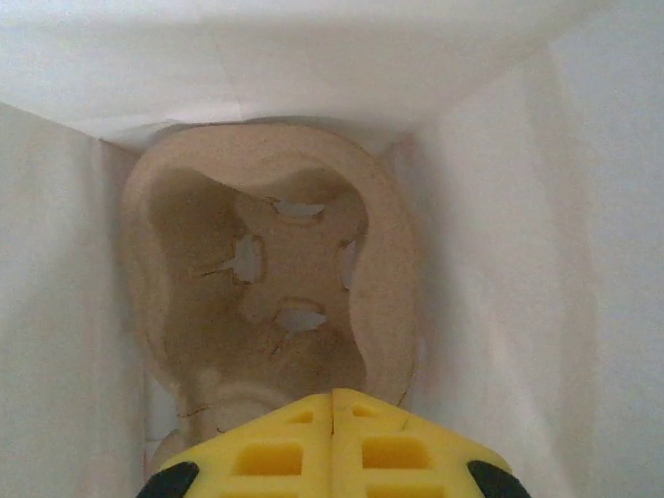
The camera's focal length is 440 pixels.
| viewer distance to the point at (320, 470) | 6.2 cm |
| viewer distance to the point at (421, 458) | 7.0 cm |
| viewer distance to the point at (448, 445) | 6.8 cm |
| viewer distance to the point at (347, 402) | 8.5 cm |
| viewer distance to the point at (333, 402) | 8.5 cm |
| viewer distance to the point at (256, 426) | 7.5 cm |
